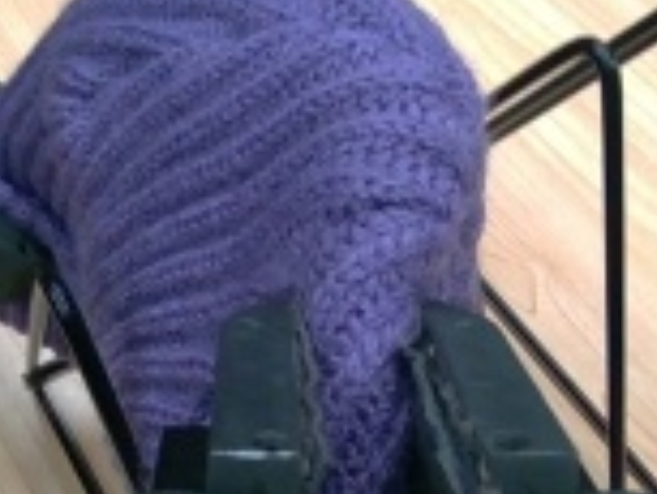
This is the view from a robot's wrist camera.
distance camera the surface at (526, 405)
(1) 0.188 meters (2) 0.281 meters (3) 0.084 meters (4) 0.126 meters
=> (3)
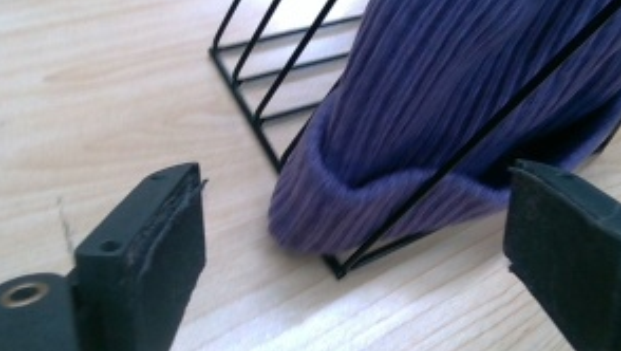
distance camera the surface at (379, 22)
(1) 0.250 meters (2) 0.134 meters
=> (2)
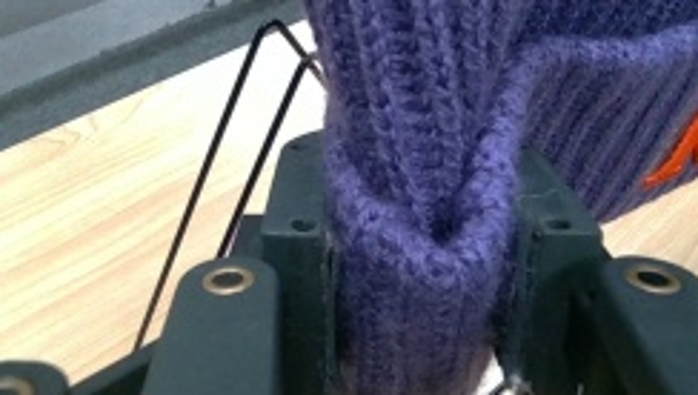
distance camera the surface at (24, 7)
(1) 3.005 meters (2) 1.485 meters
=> (2)
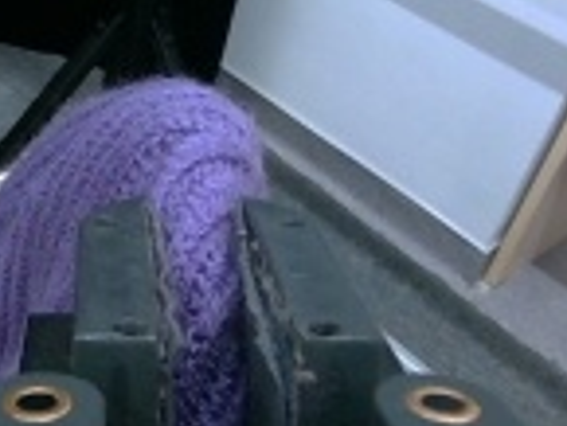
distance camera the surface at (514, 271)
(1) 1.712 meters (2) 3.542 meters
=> (1)
